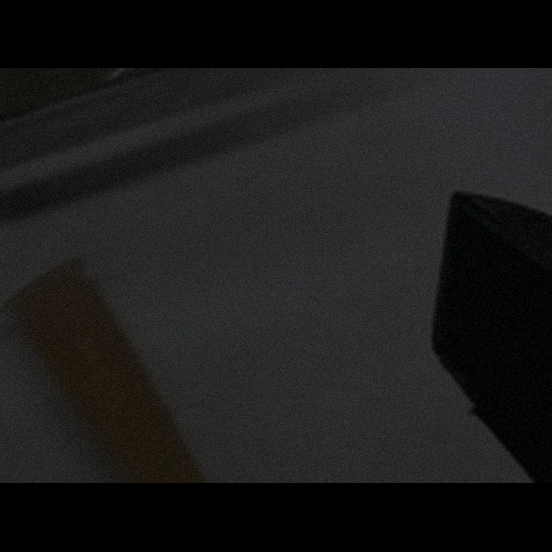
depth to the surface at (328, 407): 17.8 centimeters
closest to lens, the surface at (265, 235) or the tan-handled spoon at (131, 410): The tan-handled spoon at (131, 410)
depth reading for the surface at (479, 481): 18.2 centimeters
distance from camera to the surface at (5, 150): 17.3 centimeters
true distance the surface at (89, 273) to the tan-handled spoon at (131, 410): 3.4 centimeters
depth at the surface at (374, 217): 19.0 centimeters
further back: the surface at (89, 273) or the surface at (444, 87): The surface at (444, 87)
